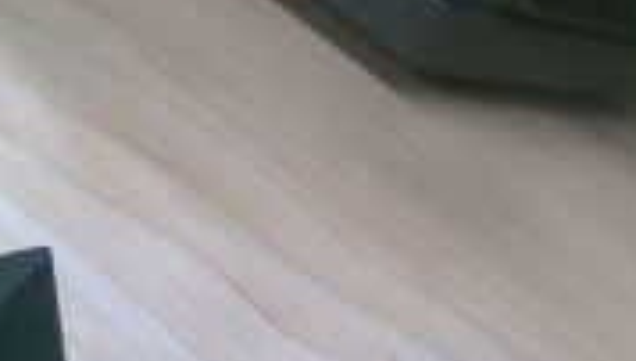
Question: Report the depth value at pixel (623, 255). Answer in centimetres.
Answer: 20.3

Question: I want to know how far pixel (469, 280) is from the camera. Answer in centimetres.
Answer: 18.2

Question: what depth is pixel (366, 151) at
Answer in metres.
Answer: 0.200

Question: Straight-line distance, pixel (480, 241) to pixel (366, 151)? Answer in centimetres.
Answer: 3.7

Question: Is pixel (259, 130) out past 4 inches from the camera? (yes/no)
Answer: yes

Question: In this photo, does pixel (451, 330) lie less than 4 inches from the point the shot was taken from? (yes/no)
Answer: no

